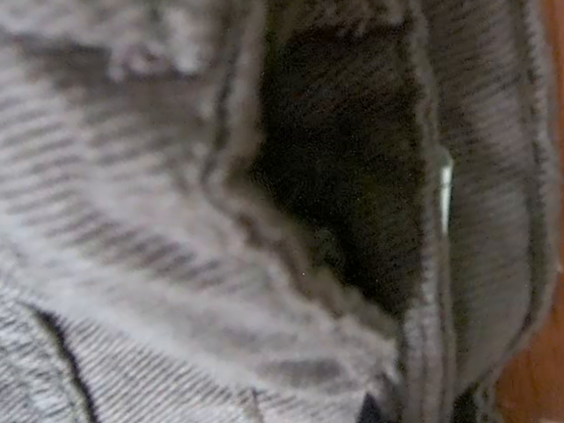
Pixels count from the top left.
1. What's the camera's distance to pixel (x=521, y=340)?
8.3 cm
2. What is the depth value of pixel (x=353, y=76)?
7.5 cm
3. What distance separates pixel (x=561, y=359) from the camera?
8.4 cm
4. I need to know which is nearer the camera, pixel (x=113, y=384) or pixel (x=419, y=30).
pixel (x=419, y=30)
